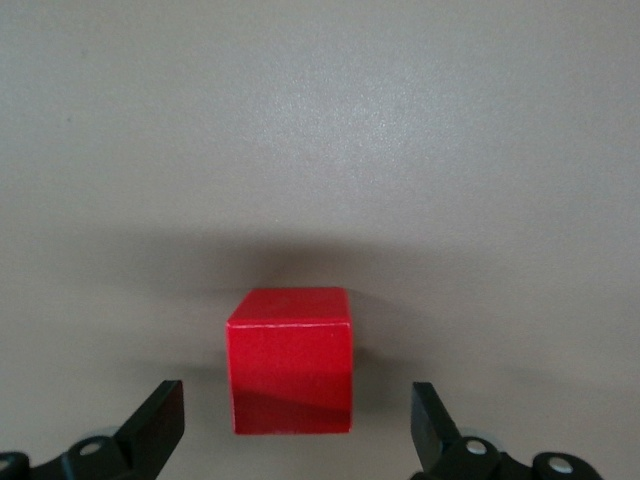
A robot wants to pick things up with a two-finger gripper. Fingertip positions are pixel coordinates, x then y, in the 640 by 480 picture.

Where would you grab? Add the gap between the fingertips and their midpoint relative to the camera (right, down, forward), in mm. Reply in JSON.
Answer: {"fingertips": [[218, 347], [372, 347]], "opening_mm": 70, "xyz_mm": [-12, 47, 175]}

